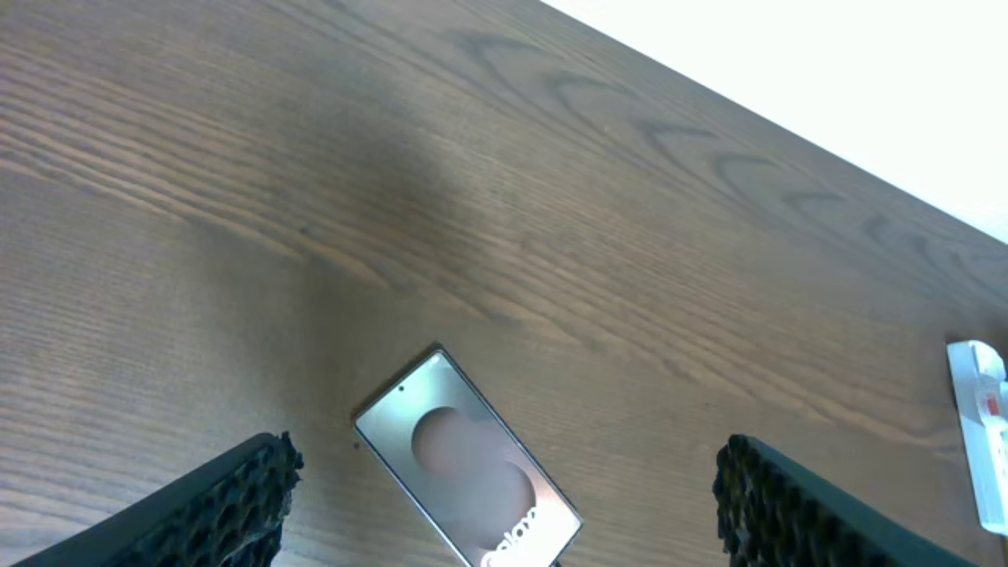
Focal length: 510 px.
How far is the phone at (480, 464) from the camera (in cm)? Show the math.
Real size: about 7.9 cm
Edges: (422, 512), (515, 436)
Apparent size = sqrt((515 - 422)^2 + (512 - 436)^2) = 120 px
Depth = focal length * real size / apparent size = 510 * 7.9 / 120 = 33.6 cm
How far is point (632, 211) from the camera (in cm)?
48.4
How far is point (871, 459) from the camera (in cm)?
50.4
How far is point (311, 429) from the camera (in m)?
0.322
